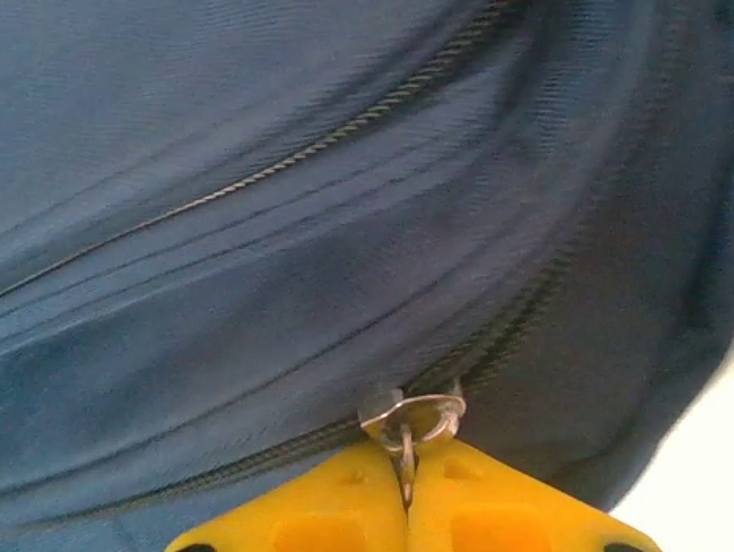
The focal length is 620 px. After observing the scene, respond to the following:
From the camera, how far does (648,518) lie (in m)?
0.180

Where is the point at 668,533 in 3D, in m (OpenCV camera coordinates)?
(0.087, 0.074, 0.177)

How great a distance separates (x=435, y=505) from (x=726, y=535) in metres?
0.145

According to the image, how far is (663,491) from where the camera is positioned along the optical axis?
18.0cm

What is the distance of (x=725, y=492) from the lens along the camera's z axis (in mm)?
175

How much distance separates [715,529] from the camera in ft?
0.570

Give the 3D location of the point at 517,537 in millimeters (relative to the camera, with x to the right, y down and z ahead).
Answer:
(17, 30, 71)

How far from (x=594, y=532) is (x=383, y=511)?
2.3 centimetres

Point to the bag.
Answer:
(285, 149)

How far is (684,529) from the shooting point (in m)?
0.176

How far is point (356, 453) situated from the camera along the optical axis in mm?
87

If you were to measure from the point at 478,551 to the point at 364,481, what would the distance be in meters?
0.016

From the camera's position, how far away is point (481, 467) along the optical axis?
0.265ft

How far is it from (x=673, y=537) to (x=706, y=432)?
0.102 feet

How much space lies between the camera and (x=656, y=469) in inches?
7.14
